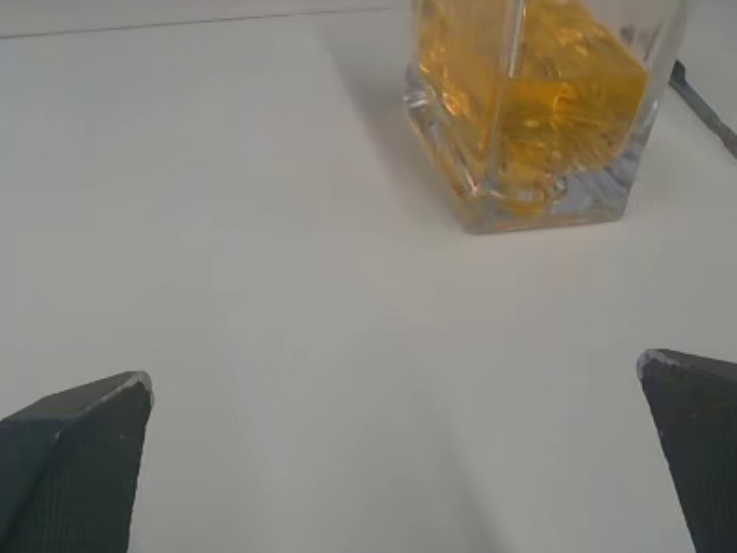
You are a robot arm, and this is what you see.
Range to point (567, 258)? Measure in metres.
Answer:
roughly 0.208 metres
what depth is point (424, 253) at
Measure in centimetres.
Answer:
roughly 20.7 centimetres
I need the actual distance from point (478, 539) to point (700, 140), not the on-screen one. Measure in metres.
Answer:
roughly 0.187 metres
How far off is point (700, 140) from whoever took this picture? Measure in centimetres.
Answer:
roughly 26.5 centimetres
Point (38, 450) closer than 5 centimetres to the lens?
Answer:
no
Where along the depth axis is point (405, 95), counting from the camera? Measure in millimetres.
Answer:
roughly 284 millimetres
